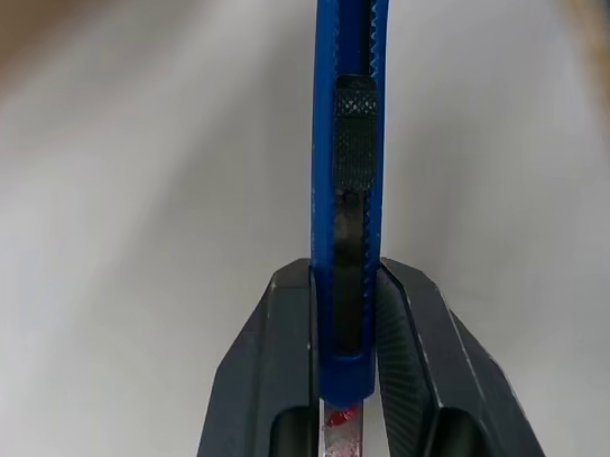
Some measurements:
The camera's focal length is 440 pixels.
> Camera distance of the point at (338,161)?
Roughly 8.4 cm from the viewpoint.
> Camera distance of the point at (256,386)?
Roughly 6.2 cm from the viewpoint.
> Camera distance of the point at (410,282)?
Roughly 8.0 cm from the viewpoint.
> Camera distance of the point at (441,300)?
Roughly 7.4 cm from the viewpoint.
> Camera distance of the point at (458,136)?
Roughly 11.8 cm from the viewpoint.
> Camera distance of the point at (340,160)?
Roughly 8.4 cm from the viewpoint.
